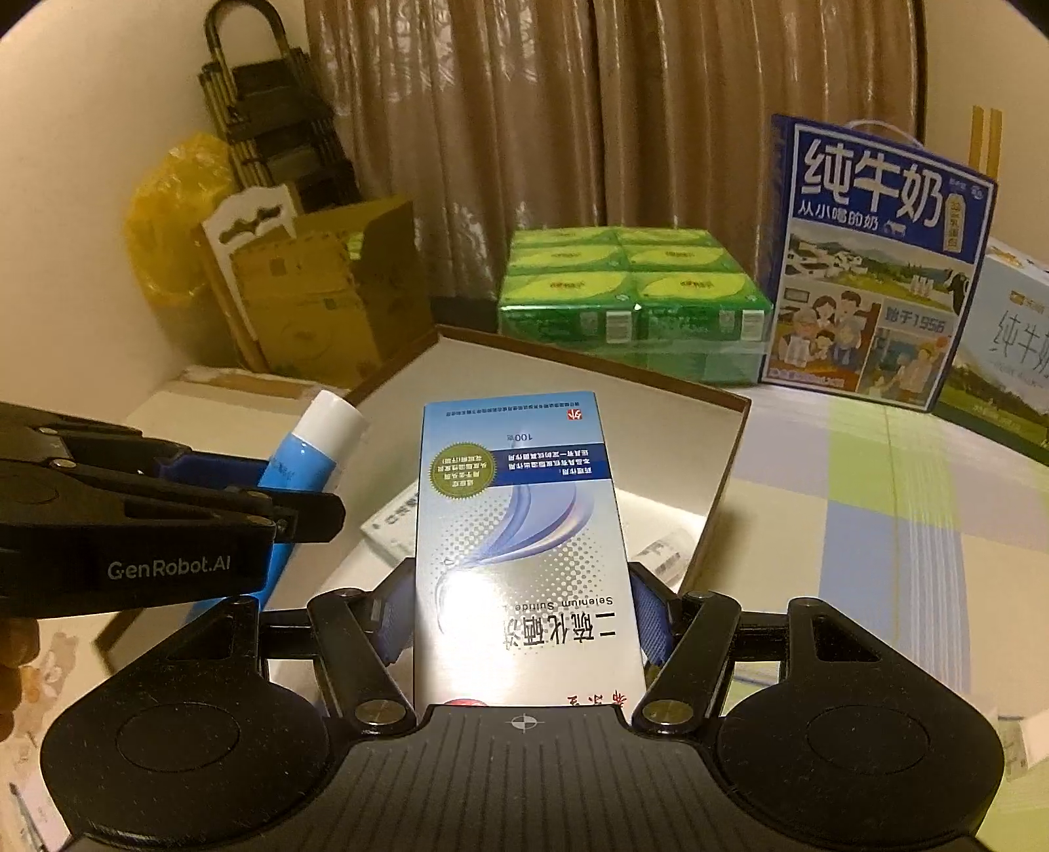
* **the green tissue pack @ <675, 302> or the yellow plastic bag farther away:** the yellow plastic bag
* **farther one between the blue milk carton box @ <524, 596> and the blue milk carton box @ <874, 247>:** the blue milk carton box @ <874, 247>
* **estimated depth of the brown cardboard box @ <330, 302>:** 0.976 m
